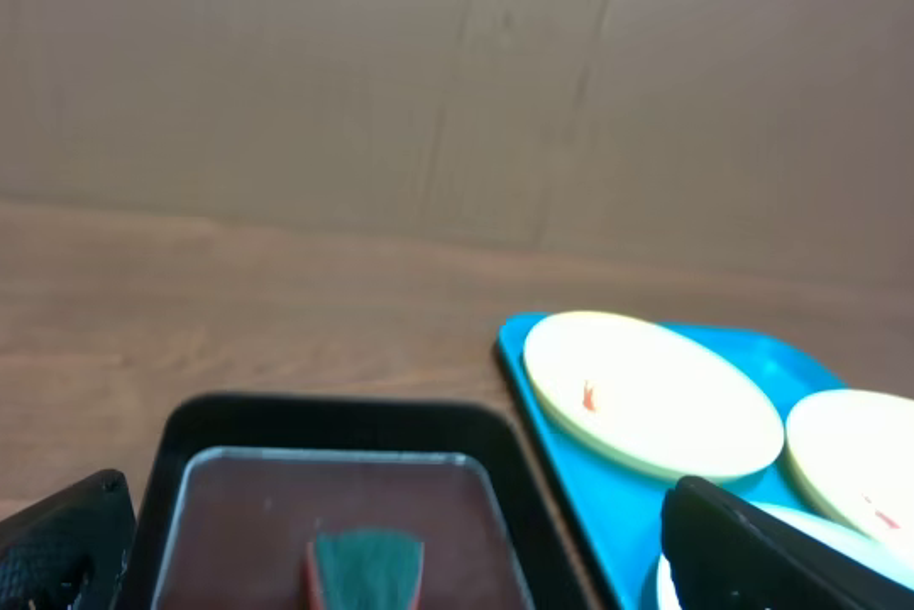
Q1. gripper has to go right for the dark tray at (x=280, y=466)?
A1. No.

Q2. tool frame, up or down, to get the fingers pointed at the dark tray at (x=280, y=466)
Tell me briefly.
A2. Shift down.

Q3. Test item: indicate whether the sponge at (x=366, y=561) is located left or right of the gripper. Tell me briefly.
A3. Measured against the claw, the sponge at (x=366, y=561) lies left.

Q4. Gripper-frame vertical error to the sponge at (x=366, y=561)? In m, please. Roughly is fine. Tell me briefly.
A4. Move 0.13m down.

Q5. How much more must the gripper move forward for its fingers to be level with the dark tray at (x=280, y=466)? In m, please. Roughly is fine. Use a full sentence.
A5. Along the tool axis, the dark tray at (x=280, y=466) sits beyond the tool tip by 0.17m.

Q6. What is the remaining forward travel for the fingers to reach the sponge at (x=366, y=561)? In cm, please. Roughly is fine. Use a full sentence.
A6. The approach-axis offset between the TCP and the sponge at (x=366, y=561) is 9cm.

